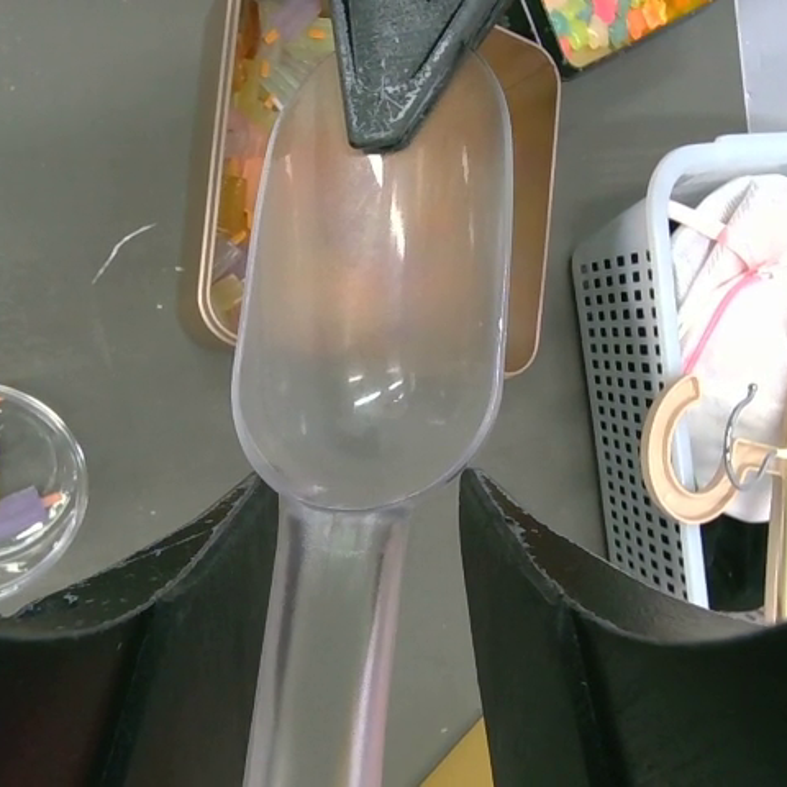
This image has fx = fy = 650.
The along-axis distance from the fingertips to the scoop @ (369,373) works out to 2 cm.
